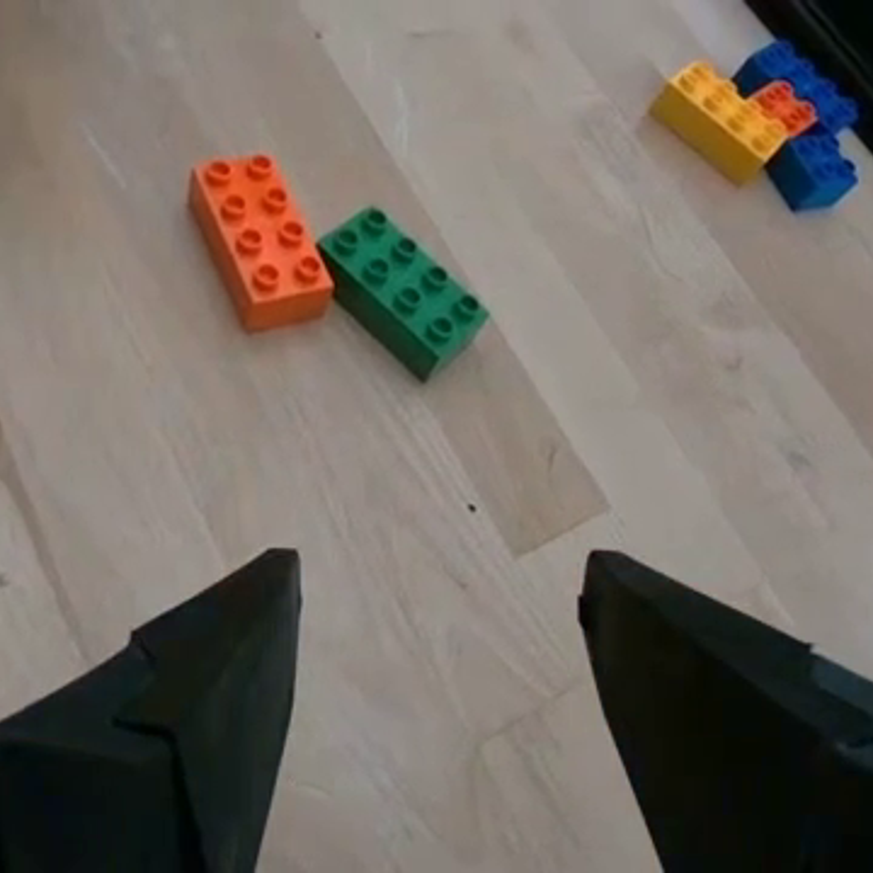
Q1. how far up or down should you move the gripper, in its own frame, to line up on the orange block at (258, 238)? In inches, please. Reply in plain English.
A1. For the arm to point straight at the orange block at (258, 238), its up/down shift in the gripper frame is 1.0 in up.

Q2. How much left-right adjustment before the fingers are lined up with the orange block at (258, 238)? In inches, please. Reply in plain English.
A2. The left-right offset of the orange block at (258, 238) with respect to the end effector is 2.1 in to the left.

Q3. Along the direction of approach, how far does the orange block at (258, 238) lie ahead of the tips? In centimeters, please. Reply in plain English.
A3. The fingertips would draw level with the orange block at (258, 238) after a forward move of 19.3 cm.

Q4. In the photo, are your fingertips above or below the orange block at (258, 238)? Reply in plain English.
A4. In the photo, the fingertips are below the orange block at (258, 238).

